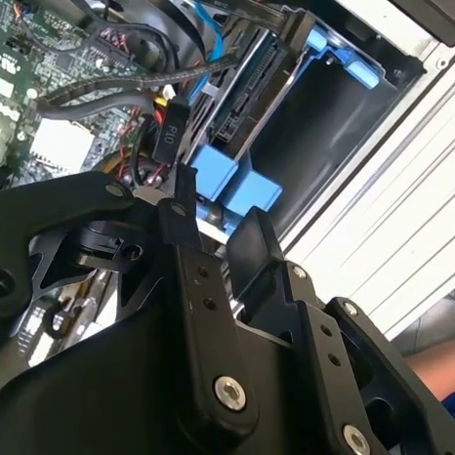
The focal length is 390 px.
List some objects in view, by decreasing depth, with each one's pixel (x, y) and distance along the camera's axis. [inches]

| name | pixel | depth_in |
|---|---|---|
| black cable | [87, 42] | 11.7 |
| black cable | [144, 132] | 11.5 |
| blue cable | [217, 52] | 8.9 |
| blue plastic latch | [248, 188] | 8.3 |
| blue plastic latch | [215, 170] | 8.1 |
| blue plastic latch | [353, 64] | 6.8 |
| black cable | [72, 92] | 6.7 |
| blue plastic latch | [317, 40] | 6.6 |
| black cable | [144, 101] | 5.5 |

